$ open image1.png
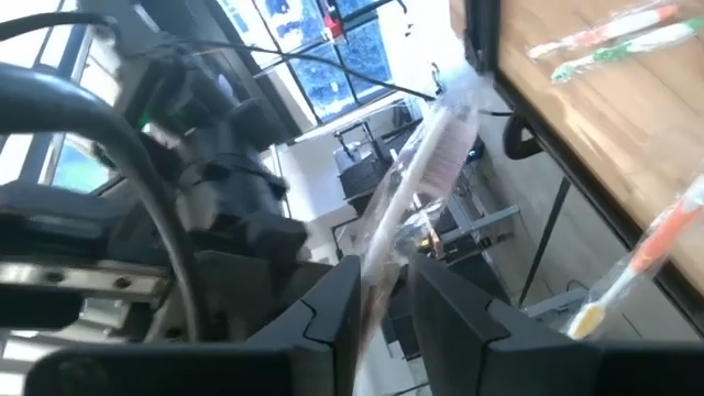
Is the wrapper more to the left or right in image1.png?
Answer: right
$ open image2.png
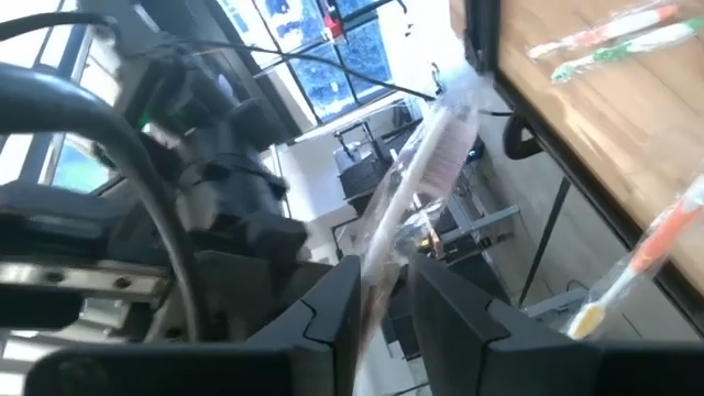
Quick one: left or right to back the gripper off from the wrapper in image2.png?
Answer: left
